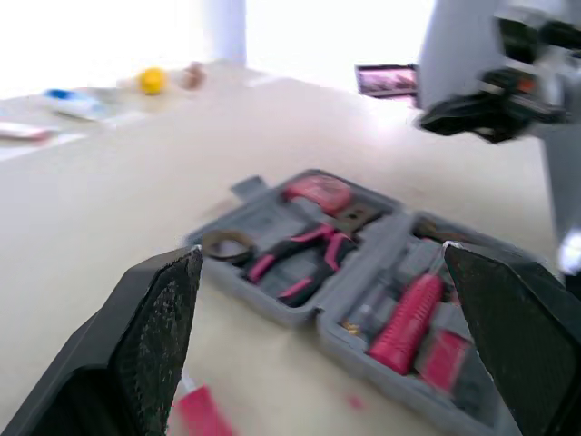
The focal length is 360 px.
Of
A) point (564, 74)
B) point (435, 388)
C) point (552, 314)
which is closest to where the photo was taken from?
point (552, 314)

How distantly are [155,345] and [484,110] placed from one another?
13.34 inches

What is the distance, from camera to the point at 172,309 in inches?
3.08

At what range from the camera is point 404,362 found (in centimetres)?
20.7

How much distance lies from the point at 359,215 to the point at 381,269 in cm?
7.1

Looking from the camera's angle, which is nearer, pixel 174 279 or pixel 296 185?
pixel 174 279

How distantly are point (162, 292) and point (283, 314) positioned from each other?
168 millimetres

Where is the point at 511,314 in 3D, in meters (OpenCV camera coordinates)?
(0.045, 0.019, 0.073)

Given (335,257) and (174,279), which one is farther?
(335,257)

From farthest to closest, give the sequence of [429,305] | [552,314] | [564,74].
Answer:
1. [564,74]
2. [429,305]
3. [552,314]

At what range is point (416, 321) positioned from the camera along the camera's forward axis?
232 mm

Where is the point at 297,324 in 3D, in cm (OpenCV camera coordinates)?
(0.4, 6.8, 23.5)

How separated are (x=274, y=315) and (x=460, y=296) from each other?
16.0 centimetres

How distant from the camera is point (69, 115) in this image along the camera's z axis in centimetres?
55.0

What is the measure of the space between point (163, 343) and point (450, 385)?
0.182 metres

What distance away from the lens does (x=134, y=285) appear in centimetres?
7.1

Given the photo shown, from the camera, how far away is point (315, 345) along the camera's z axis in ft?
0.758

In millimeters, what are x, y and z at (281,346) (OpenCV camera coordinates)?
(-6, 80, 229)

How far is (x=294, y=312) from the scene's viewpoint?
0.231m

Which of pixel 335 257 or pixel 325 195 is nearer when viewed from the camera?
pixel 335 257

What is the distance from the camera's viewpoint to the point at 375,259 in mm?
278

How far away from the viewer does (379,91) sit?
1009mm

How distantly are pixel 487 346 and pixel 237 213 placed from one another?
0.254 m
